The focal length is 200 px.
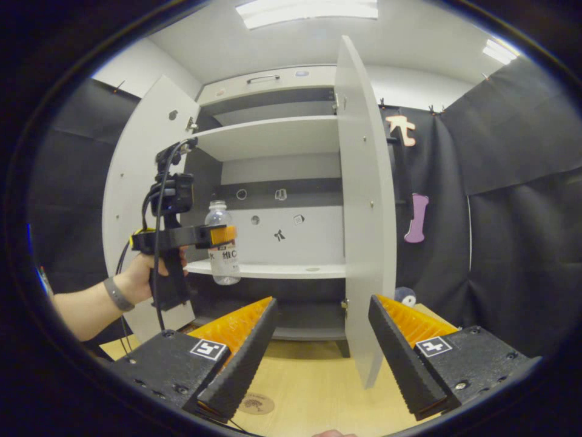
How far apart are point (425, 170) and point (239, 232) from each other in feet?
3.44

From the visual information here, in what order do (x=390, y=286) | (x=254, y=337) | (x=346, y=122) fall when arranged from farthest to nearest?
(x=346, y=122)
(x=390, y=286)
(x=254, y=337)

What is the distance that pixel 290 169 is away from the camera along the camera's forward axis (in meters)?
0.78

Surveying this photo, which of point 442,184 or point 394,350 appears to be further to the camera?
point 442,184

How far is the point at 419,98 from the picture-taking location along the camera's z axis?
0.96m

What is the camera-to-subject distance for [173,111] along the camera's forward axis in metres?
0.41

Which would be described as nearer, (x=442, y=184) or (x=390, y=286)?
(x=390, y=286)

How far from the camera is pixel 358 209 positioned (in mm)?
301

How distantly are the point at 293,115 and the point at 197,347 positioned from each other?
0.81 m

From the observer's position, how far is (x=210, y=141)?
578mm

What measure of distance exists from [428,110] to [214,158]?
54.52 inches

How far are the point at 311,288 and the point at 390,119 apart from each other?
1.20 m

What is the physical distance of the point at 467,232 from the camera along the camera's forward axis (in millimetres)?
779

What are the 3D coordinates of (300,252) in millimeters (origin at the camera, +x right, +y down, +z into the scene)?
(36, 154, 773)

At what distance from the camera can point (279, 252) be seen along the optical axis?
787 millimetres

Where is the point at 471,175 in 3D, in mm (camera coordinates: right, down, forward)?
(991, -292, 709)

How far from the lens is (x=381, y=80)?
3.459 feet
